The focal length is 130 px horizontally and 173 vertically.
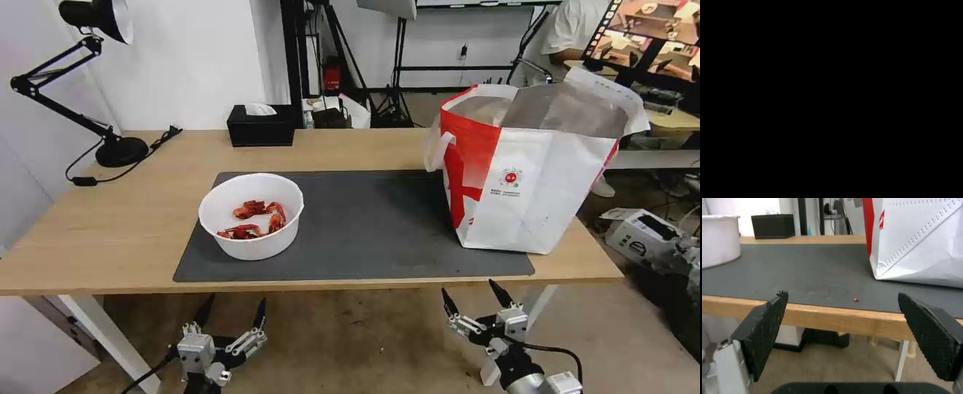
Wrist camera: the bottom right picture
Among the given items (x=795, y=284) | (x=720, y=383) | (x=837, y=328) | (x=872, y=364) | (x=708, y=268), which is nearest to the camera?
(x=720, y=383)

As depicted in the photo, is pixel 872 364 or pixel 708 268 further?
pixel 872 364

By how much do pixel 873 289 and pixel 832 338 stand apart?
3.345ft

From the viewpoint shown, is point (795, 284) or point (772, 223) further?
point (772, 223)

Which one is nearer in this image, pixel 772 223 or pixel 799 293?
pixel 799 293

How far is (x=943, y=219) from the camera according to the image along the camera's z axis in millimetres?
202

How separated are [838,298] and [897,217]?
14.3 cm

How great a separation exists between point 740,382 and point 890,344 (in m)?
1.31

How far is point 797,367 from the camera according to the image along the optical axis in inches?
42.12

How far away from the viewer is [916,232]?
0.718 ft

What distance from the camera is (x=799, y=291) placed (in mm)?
255

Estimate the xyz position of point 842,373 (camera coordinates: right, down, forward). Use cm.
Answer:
(7.1, 45.0, 101.4)

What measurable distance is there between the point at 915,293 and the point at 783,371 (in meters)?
1.08

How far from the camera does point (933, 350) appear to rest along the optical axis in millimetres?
83

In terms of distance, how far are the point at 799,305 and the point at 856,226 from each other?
2.89 m

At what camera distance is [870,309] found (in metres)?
0.20

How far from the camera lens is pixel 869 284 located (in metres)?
0.27

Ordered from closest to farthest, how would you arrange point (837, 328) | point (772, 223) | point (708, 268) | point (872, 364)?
1. point (837, 328)
2. point (708, 268)
3. point (772, 223)
4. point (872, 364)

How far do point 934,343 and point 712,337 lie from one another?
1770 millimetres

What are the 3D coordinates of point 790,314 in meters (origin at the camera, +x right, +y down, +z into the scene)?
(-0.071, 0.024, 0.223)

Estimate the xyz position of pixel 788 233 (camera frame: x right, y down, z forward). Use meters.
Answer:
(-0.260, -0.269, 0.781)

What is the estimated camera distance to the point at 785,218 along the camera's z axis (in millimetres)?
740

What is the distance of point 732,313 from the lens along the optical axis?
0.826ft
